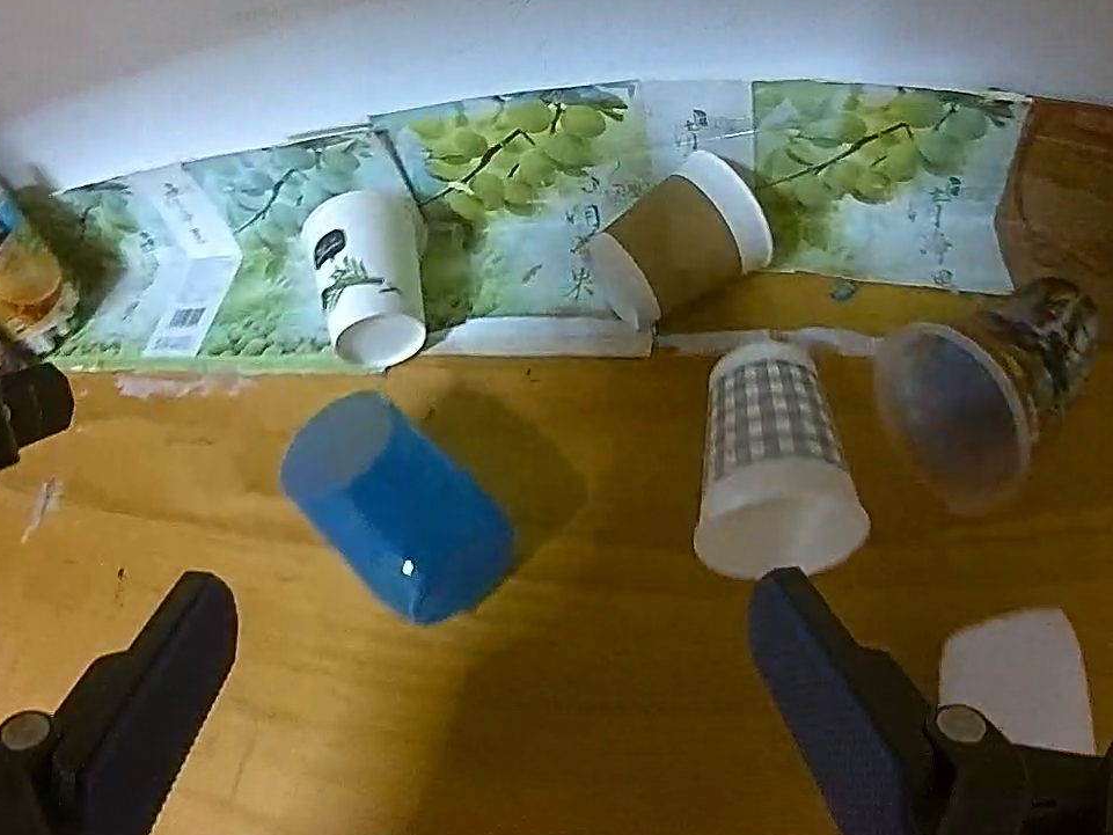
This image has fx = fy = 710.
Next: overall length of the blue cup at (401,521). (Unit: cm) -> About 11.5 centimeters
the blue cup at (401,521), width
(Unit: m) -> About 0.069 meters
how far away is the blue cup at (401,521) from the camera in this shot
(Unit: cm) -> About 29.6 centimeters
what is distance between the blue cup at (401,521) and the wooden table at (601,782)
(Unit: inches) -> About 5.5 inches
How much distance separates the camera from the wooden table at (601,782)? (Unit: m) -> About 0.260 meters
